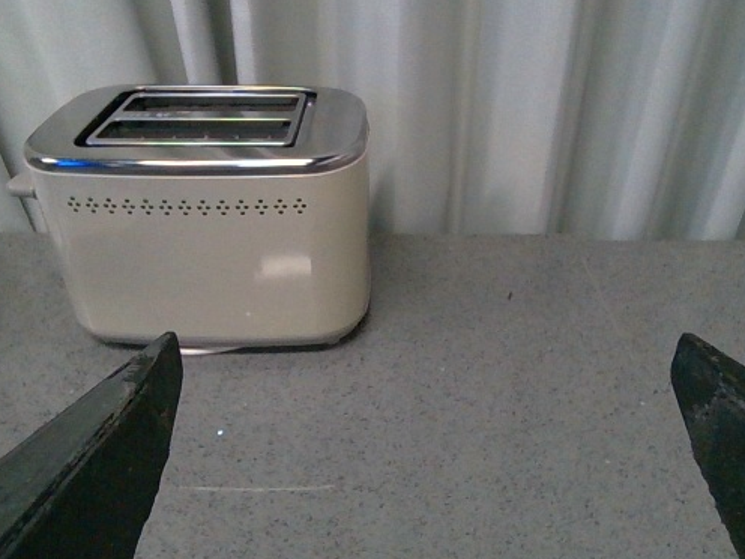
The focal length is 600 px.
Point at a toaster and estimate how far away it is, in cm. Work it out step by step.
Pixel: (206, 208)
Edges: (44, 217), (367, 217)
Apparent size = 367 - 44 = 323 px
Physical size: about 23.7 cm
Distance from the camera = focal length * physical size / apparent size = 600 * 23.7 / 323 = 44.0 cm
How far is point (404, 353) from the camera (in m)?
0.503
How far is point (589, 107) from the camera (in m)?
0.631
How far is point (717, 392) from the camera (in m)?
0.087
